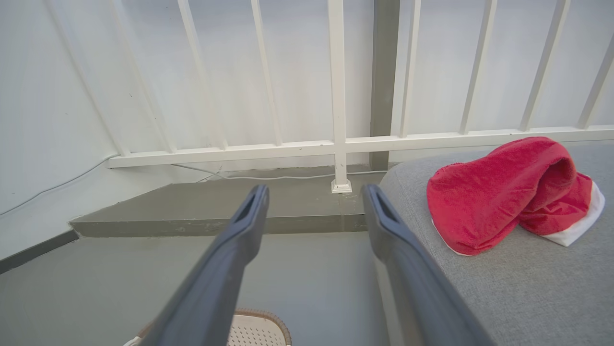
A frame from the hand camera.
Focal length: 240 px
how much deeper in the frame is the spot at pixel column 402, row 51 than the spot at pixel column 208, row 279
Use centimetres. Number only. 73.3
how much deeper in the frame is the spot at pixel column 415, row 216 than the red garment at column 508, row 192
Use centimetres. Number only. 11.1
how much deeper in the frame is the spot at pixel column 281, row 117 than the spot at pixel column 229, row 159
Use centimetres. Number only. 17.2
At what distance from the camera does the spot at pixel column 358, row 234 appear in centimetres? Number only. 75.1
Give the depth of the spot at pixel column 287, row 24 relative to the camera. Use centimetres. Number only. 81.5
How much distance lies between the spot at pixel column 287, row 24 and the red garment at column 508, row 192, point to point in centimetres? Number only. 83.5
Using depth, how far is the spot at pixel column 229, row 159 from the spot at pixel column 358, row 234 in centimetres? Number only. 50.3
